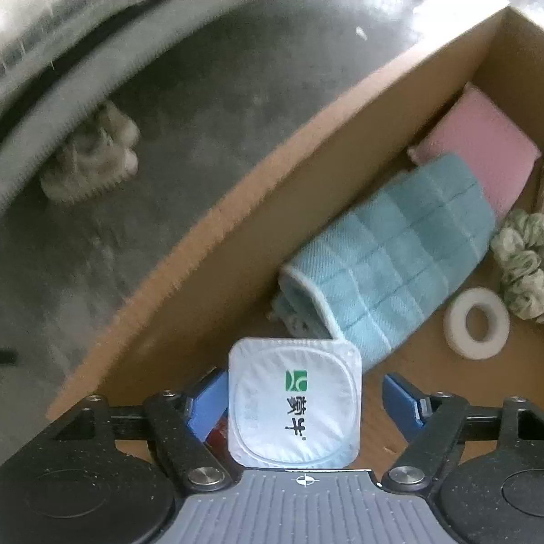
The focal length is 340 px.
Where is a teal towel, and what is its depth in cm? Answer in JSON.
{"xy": [389, 275], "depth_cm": 19.0}
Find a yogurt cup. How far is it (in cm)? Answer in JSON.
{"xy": [294, 405], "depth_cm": 14.5}
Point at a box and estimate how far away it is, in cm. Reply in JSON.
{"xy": [261, 180], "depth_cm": 10.7}
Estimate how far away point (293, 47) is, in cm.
69.1
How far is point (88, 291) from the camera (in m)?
0.593
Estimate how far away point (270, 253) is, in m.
0.151
